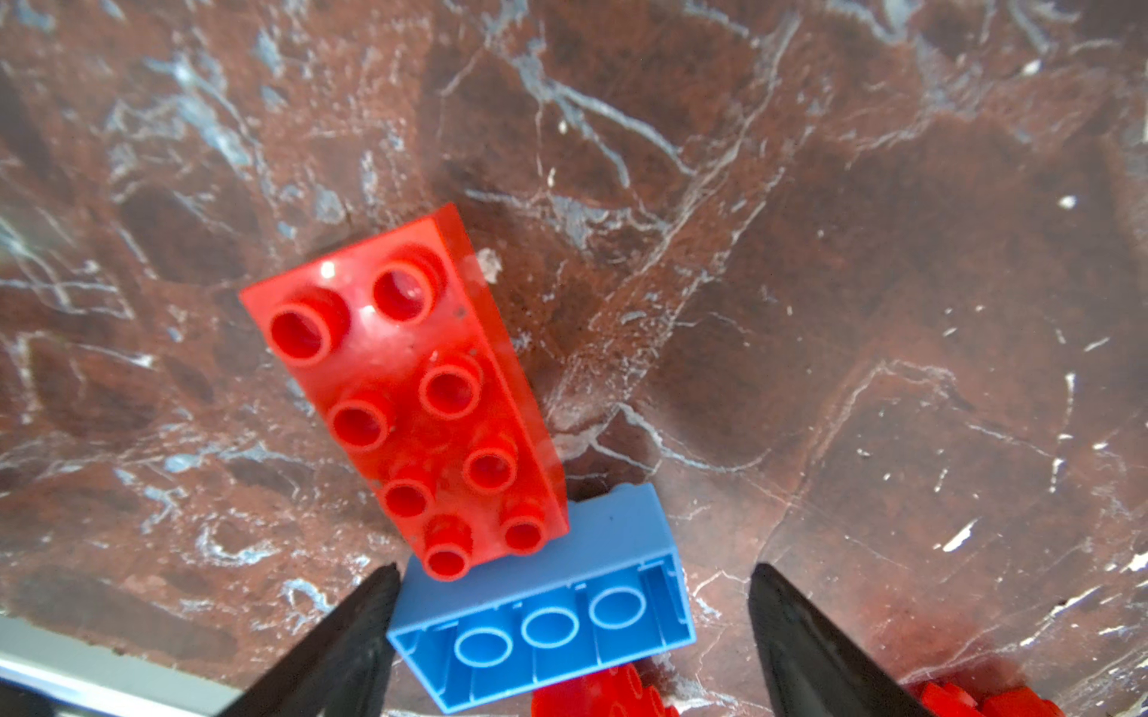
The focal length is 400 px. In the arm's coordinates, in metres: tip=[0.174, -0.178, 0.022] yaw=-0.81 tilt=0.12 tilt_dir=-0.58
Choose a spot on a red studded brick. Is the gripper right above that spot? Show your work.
Red studded brick: pixel (404, 384)
Going straight down, the gripper lands at: (568, 590)
Offset right in the image ~ -0.027 m
Offset up in the image ~ 0.054 m
Image right, in the arm's axes = (cos(yaw), sin(yaw)) = (cos(-0.81), sin(-0.81)) = (0.689, -0.724)
Image up, in the arm's axes = (-sin(yaw), cos(yaw)) = (0.724, 0.689)
Move = offset right * image right + offset up * image up = -0.027 * (0.689, -0.724) + 0.054 * (0.724, 0.689) = (0.020, 0.057) m
New position = tip + move = (0.174, -0.178) + (0.020, 0.057) = (0.194, -0.121) m
Distance to move = sqrt(0.020**2 + 0.057**2) = 0.060 m
Lined up (within 0.02 m)? 0.060 >= 0.02, so no
